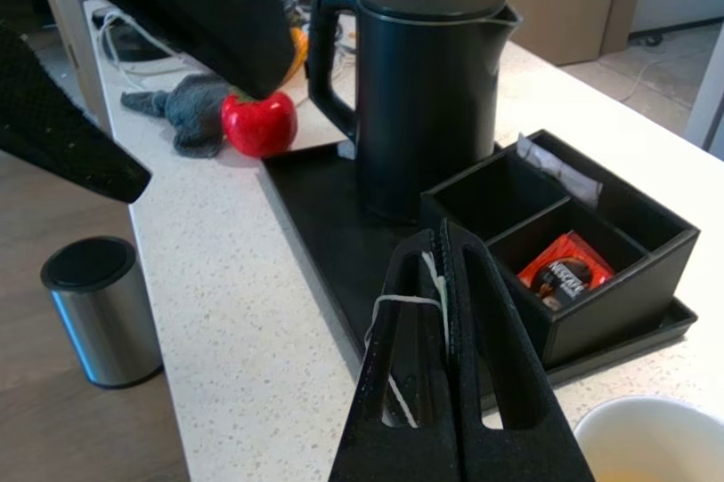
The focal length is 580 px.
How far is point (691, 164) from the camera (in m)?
0.616
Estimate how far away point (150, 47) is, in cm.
84.7
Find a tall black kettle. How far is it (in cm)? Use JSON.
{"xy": [435, 19], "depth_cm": 42.8}
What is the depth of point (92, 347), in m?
1.399
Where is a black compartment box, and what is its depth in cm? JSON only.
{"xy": [502, 198], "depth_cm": 49.6}
